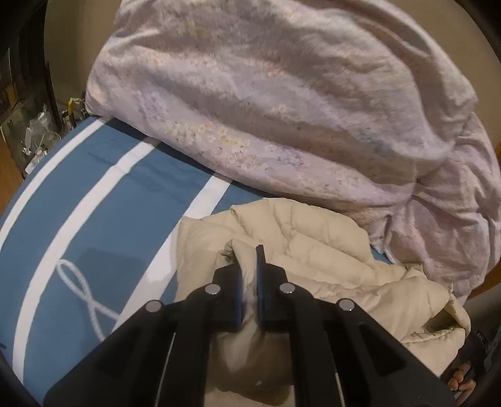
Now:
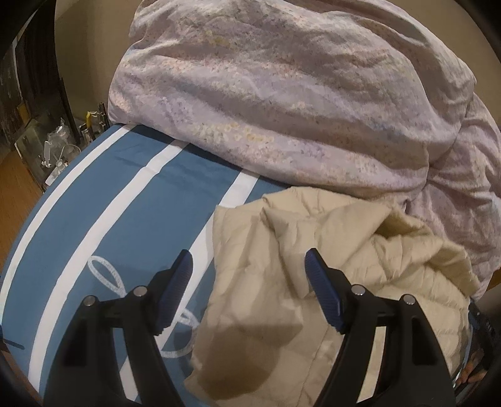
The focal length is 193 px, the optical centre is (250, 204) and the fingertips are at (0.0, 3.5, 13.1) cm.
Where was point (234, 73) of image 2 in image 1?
[213, 69]
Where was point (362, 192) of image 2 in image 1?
[341, 205]
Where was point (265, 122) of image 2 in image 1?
[242, 124]
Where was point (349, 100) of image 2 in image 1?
[337, 106]
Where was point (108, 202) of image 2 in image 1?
[78, 202]
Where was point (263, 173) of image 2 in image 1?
[236, 178]
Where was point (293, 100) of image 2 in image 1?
[274, 103]
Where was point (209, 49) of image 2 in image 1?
[190, 41]
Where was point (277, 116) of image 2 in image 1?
[255, 118]
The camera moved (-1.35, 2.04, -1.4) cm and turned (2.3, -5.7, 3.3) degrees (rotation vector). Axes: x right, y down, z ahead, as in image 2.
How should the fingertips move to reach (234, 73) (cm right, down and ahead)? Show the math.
Match in image 1: (213, 69)
Lens distortion: large, but it has little effect on this depth
Corrected for the turn = (213, 69) rotated by (-2.3, 5.7, -3.3) degrees = (226, 84)
Shift in y = 84 - 73 = 11 px
Pixels from centre = 84 - 204 = -120 px
Depth = (focal length * move down - pixels from centre * move ahead) / shift = (193 * 2.04 - (-120) * (-1.4)) / 11 = (393.72 - 168) / 11 = 225.72 / 11 = 20.5 cm
Right of the camera ~ -2.0 cm
Down from the camera ~ -16.8 cm
Offset = (right, down, depth) - fingertips = (-2.0, -16.8, 20.5) - (0.0, 3.5, 13.1) = (-2.0, -20.3, 7.4) cm
Between the fingers? no
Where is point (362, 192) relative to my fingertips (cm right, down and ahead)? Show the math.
Match in image 1: (341, 205)
Lens distortion: too large to triangulate
Depth ~ 24.3 cm
Right of the camera ~ 16.1 cm
Down from the camera ~ -1.7 cm
Offset = (right, down, depth) - fingertips = (16.1, -1.7, 24.3) - (0.0, 3.5, 13.1) = (16.1, -5.2, 11.2) cm
Between the fingers? no
